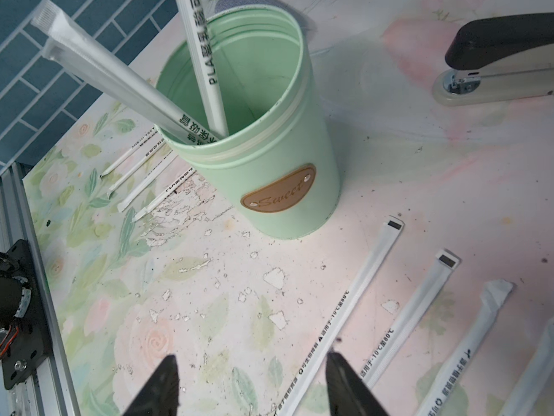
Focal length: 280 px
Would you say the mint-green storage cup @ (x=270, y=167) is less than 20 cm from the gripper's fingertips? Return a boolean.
true
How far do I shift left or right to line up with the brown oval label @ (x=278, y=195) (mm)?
My estimate is 24 mm right.
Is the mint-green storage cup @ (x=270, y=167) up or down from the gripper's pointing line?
The gripper should go up.
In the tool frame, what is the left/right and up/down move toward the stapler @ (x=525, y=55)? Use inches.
You'd move 8.4 in right and 3.4 in up.
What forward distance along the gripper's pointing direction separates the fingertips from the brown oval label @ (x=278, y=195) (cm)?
Still 12.8 cm.
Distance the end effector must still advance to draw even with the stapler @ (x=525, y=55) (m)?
0.181 m from the fingertips.
